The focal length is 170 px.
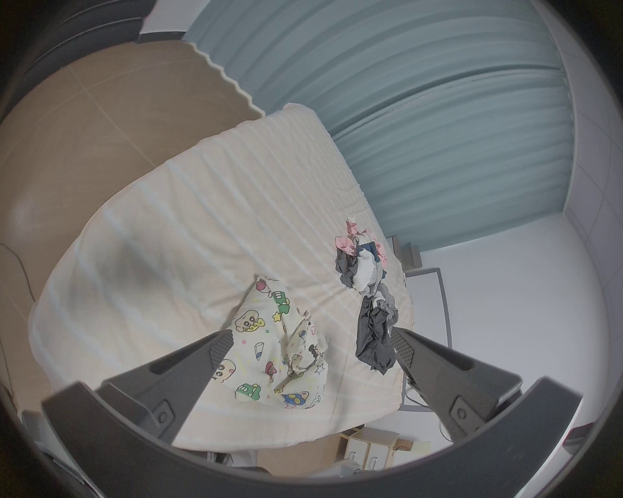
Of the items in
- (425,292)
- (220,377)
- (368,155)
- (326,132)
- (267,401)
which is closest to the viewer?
(220,377)

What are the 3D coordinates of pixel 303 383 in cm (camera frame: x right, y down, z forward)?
(-1.6, 27.7, 29.0)

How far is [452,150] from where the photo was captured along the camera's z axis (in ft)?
3.236

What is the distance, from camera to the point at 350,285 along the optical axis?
2.243ft

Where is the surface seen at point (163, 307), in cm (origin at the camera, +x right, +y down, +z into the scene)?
(-22.3, 8.8, 19.6)

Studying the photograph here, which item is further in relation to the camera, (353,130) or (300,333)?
(353,130)

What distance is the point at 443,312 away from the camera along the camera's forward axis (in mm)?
1355

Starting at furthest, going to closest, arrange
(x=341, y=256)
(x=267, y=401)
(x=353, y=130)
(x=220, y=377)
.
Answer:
(x=353, y=130) → (x=341, y=256) → (x=267, y=401) → (x=220, y=377)

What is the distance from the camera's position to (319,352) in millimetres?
355

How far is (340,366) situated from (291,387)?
0.303 metres

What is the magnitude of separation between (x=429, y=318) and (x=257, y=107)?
252.5 centimetres

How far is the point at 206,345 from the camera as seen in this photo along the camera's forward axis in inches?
2.64

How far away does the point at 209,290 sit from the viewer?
26.6 cm

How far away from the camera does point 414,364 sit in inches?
2.61

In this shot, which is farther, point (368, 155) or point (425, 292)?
point (425, 292)

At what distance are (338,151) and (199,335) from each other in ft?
4.037

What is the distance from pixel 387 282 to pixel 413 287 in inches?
31.57

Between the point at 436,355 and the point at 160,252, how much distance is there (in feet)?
1.100

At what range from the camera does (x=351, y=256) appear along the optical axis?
2.257ft

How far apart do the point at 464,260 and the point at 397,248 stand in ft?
2.720

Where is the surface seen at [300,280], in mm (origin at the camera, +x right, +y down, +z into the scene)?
(-27, 88, 460)

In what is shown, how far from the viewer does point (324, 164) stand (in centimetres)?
79.8
